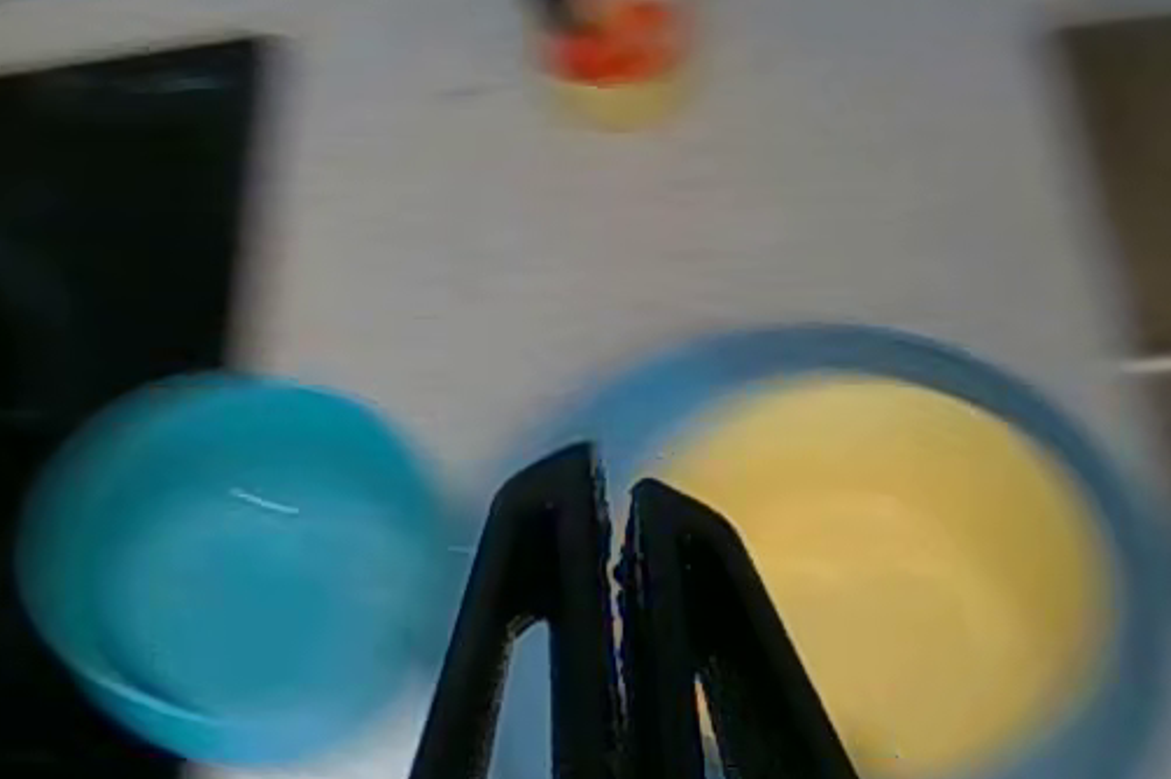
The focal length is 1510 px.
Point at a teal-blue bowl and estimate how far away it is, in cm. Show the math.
Location: (227, 563)
Opposite edges: (82, 685), (406, 441)
Span in the image = √((406 − 82)² + (685 − 441)²) = 406 px
Physical span ≈ 11.7 cm
Depth = focal length × physical span ÷ span in the image = 1510 × 11.7 ÷ 406 = 43.5 cm
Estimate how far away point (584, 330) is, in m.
0.50
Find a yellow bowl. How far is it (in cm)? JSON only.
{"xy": [889, 563], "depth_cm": 43.1}
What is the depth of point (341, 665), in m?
0.45
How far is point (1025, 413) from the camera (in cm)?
44.8
